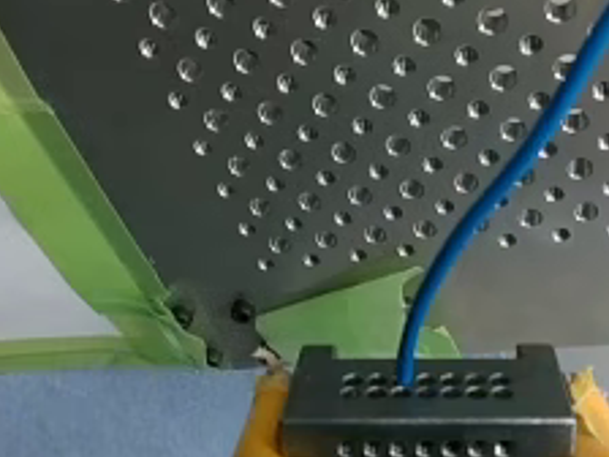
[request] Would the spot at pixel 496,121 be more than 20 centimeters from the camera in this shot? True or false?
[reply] true
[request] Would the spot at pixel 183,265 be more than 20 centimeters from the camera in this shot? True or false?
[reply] true
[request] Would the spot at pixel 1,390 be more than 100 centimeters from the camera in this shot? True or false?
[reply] false
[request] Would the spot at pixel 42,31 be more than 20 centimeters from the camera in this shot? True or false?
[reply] true
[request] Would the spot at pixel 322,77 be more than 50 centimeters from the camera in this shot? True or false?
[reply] false
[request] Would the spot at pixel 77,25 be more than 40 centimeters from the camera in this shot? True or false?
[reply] false
